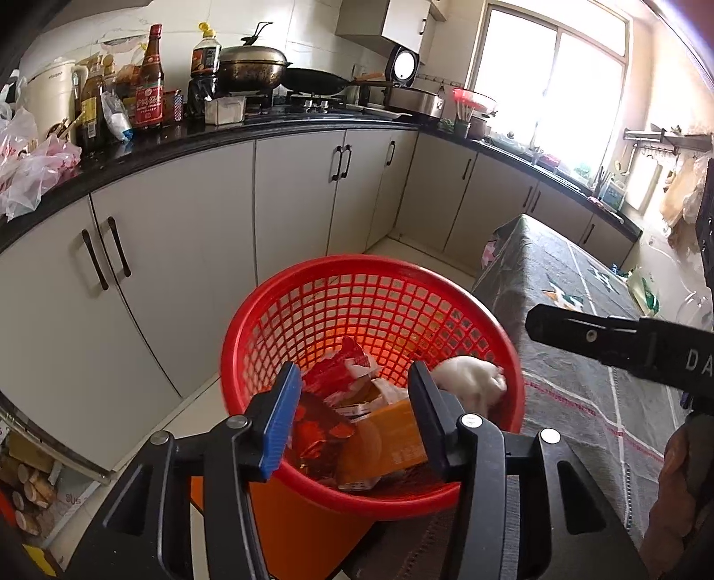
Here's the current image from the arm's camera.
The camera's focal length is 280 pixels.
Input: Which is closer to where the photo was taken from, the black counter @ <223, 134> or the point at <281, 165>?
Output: The black counter @ <223, 134>
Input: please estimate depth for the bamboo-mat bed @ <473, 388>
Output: Not in view
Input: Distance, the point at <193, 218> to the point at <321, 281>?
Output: 438 mm
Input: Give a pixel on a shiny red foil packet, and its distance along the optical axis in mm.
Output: <317, 428>, 159 mm
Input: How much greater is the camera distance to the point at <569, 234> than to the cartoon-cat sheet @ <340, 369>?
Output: No cartoon-cat sheet visible
